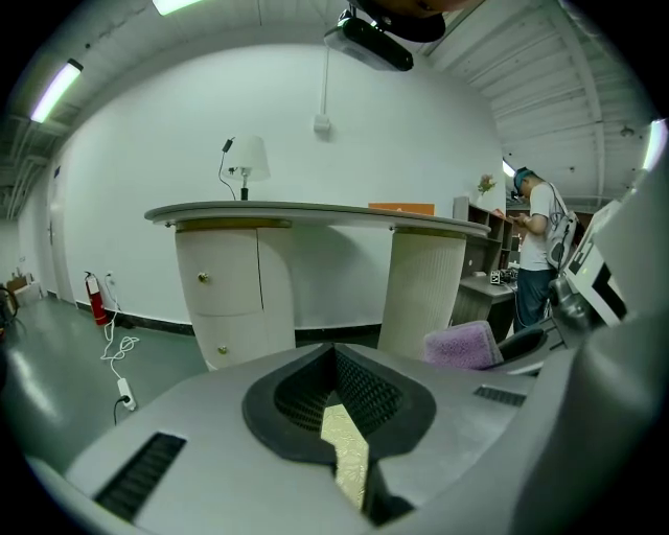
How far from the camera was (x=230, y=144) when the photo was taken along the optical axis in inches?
20.23

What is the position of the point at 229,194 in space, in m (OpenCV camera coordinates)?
(-0.559, -0.397, 0.732)

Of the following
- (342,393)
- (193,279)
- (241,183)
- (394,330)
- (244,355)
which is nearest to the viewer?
(342,393)

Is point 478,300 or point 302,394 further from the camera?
point 478,300

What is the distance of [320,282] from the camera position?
914mm

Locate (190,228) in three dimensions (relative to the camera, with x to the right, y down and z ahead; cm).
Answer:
(-34.5, -9.5, 30.5)

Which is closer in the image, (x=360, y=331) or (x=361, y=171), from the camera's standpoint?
(x=361, y=171)

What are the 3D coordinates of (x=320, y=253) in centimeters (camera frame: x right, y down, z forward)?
(-6.4, -7.7, 87.8)

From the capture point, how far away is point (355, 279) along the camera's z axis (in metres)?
0.946

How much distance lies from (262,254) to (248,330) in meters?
0.222

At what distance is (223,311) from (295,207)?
324 mm

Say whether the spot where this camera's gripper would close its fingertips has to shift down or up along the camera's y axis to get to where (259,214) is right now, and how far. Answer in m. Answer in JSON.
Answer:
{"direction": "up", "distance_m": 0.163}

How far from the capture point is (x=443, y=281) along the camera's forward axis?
45.8cm

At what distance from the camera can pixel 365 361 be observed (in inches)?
3.04

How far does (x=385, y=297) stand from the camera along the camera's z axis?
1008 millimetres

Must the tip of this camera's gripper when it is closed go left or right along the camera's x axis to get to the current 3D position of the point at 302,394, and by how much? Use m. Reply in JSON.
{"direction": "left", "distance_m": 0.023}

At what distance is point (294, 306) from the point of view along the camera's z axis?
0.920m

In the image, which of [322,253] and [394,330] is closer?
[394,330]

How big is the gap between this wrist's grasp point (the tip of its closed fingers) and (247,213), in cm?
30.7

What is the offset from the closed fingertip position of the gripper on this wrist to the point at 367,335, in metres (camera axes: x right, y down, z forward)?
(0.240, 0.426, 0.922)

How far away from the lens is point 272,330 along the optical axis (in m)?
0.459

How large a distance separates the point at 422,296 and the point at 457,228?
0.242 metres

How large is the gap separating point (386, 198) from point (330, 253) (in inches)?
18.91

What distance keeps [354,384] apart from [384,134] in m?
1.198

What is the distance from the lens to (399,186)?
2.898ft

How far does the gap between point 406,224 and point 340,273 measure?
57.9 cm

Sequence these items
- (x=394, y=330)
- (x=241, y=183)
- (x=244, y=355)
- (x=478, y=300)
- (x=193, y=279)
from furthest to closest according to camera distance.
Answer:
(x=478, y=300) → (x=241, y=183) → (x=394, y=330) → (x=244, y=355) → (x=193, y=279)
